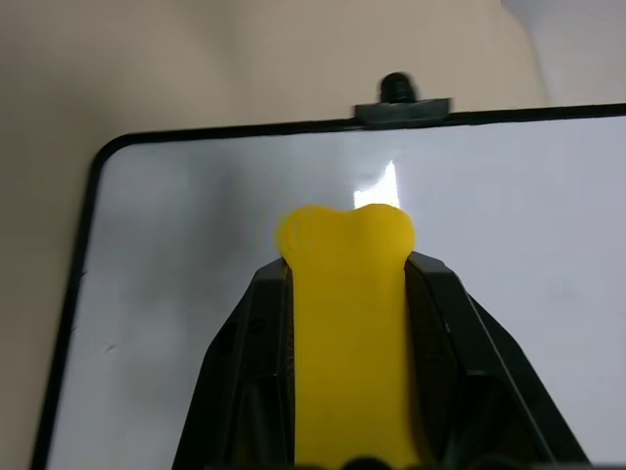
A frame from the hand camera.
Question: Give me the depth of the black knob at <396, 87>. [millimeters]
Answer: 132 millimeters

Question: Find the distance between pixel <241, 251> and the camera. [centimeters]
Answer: 11.5 centimeters

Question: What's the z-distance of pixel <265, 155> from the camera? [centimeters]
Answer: 12.4 centimeters

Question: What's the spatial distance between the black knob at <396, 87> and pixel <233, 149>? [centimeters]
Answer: 5.9 centimeters

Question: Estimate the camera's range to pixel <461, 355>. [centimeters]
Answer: 6.2 centimeters

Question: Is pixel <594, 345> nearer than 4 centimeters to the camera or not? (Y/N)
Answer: N

